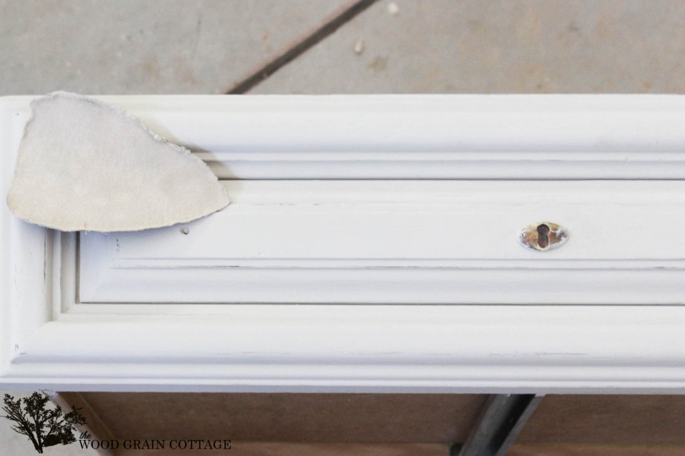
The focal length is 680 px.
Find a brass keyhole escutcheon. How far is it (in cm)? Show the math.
Pixel: (543, 236)
Edges: (518, 237), (568, 235)
Apparent span = √((568 − 518)² + (237 − 235)²) = 50 px
Physical span ≈ 2.5 cm
Distance = focal length × physical span / apparent span = 680 × 2.5 / 50 = 34.0 cm
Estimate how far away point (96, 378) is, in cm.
35.3
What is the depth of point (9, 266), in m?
0.342
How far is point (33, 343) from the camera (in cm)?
34.3
